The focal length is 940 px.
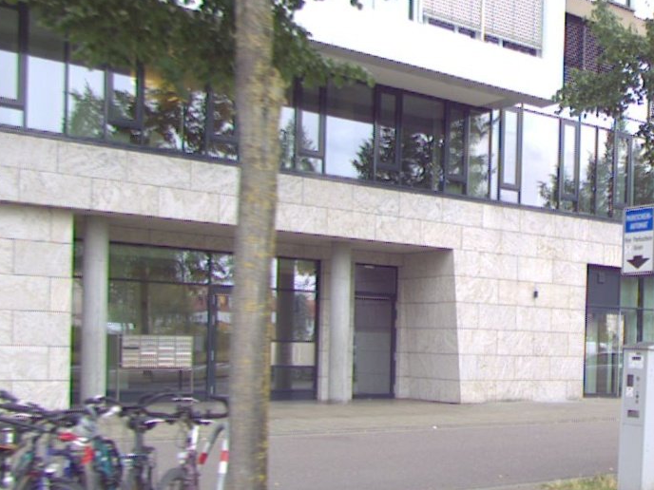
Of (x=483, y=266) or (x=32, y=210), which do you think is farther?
(x=483, y=266)

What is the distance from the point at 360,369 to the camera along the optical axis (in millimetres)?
23756

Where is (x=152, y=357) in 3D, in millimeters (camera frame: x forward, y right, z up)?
(20854, -3593, -2319)

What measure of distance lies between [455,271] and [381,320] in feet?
12.1

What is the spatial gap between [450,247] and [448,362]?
2.69 m

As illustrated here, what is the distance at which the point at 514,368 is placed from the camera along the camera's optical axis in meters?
23.1

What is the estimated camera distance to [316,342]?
2301cm

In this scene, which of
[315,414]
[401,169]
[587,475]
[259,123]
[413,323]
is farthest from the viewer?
[413,323]

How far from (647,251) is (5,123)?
12222mm

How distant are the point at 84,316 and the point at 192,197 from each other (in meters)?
3.00

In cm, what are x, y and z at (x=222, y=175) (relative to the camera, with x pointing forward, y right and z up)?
(1979, -198, 130)

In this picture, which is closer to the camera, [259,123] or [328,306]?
[259,123]

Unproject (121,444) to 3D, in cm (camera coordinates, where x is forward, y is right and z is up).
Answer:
(625, -128, -123)

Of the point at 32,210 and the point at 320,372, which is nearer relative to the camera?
the point at 32,210

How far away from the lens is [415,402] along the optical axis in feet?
71.4

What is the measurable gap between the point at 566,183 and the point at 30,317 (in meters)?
13.6

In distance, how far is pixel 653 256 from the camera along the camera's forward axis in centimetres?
1011

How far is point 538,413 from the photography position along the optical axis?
63.1 ft

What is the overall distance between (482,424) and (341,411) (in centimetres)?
317

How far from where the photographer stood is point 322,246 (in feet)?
76.2

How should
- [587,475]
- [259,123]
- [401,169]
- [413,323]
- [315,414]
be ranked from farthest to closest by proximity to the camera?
1. [413,323]
2. [401,169]
3. [315,414]
4. [587,475]
5. [259,123]

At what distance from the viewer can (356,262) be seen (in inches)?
931

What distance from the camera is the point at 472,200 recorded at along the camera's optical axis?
74.6ft
